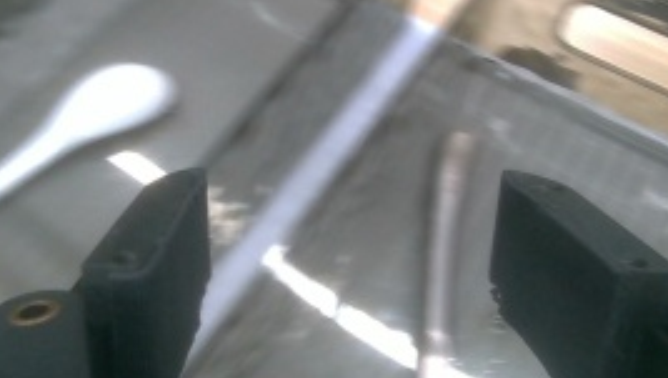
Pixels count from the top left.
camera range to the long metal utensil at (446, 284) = 246 millimeters.
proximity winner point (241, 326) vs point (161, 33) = Point (241, 326).
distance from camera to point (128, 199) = 260 millimeters.
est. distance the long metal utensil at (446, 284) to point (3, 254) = 205 millimeters.
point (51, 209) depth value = 257 millimeters.
